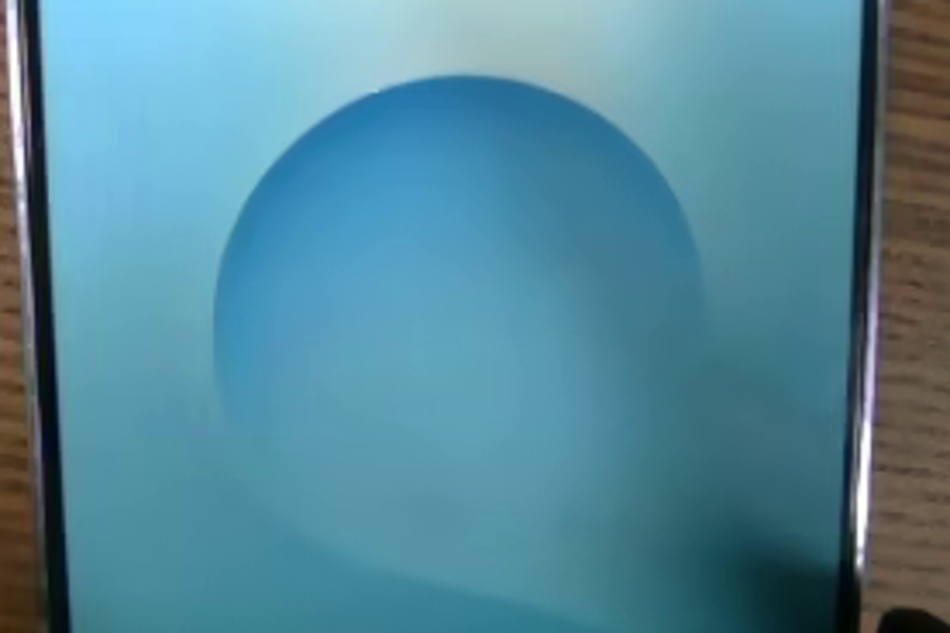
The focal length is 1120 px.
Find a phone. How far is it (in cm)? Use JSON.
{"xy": [442, 1], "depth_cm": 8.8}
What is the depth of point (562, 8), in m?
0.088
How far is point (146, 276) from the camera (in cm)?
8.9
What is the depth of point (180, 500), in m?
0.091
